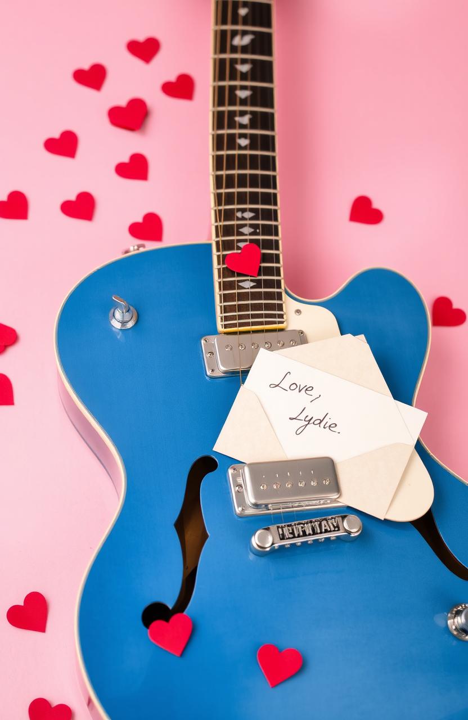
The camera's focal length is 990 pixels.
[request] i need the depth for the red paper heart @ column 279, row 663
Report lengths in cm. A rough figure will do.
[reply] 69 centimetres.
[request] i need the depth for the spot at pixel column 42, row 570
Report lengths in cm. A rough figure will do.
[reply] 83 centimetres.
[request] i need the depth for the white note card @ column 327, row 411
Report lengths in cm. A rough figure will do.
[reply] 78 centimetres.
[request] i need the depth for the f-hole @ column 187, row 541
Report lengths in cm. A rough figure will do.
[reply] 72 centimetres.
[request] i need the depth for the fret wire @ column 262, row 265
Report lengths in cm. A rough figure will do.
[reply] 83 centimetres.
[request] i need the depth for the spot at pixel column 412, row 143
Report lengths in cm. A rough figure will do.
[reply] 108 centimetres.
